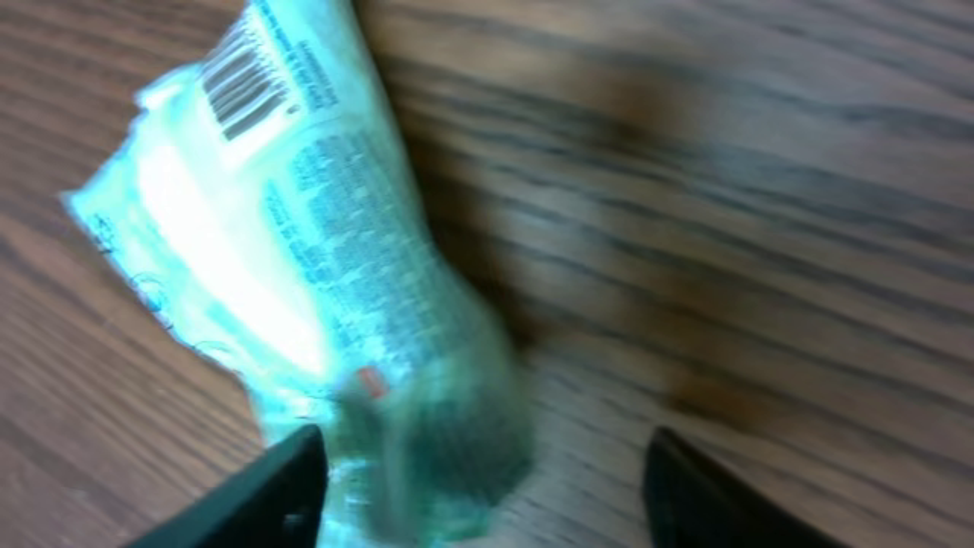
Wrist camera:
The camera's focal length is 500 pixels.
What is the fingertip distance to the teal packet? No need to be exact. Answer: 62 millimetres.
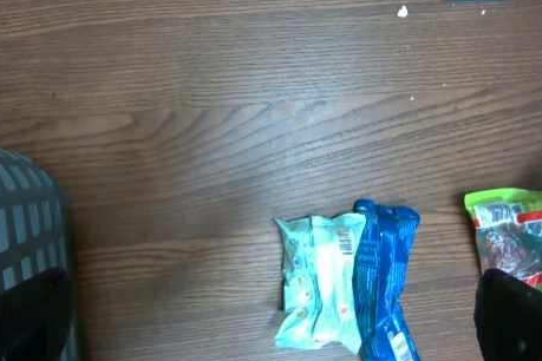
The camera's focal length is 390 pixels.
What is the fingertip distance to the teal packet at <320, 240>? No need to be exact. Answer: 266 millimetres.
